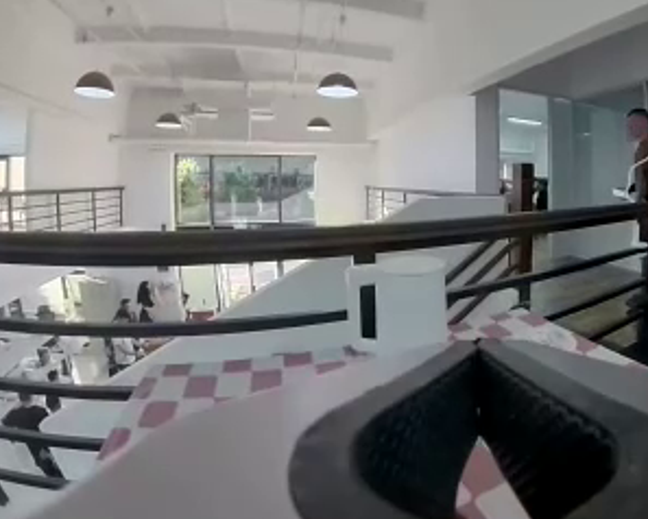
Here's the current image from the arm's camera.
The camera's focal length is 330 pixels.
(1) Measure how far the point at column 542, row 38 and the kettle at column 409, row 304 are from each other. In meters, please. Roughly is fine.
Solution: 2.4 metres
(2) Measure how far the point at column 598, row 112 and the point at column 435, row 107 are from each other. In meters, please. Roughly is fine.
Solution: 2.3 metres
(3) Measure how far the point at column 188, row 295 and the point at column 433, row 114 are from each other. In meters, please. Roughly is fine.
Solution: 6.8 metres
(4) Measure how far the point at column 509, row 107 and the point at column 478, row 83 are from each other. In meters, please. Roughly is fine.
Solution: 1.3 metres
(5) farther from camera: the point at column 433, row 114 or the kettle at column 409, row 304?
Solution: the point at column 433, row 114
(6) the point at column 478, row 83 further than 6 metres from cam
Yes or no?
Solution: no
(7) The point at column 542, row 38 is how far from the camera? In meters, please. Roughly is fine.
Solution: 1.6 metres
